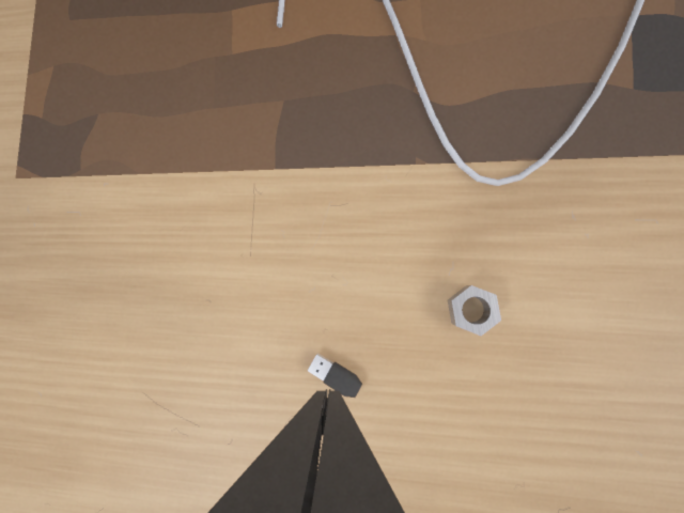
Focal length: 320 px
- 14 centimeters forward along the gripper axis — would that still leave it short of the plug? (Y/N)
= N
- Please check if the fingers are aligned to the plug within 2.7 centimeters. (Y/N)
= Y
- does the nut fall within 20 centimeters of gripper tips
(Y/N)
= Y
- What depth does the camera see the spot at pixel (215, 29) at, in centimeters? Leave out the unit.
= 24.4
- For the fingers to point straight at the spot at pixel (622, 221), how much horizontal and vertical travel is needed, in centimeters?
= right: 17.5, up: 7.9
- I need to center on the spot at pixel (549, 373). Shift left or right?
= right
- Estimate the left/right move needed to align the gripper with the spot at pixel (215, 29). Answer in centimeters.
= left: 9.3
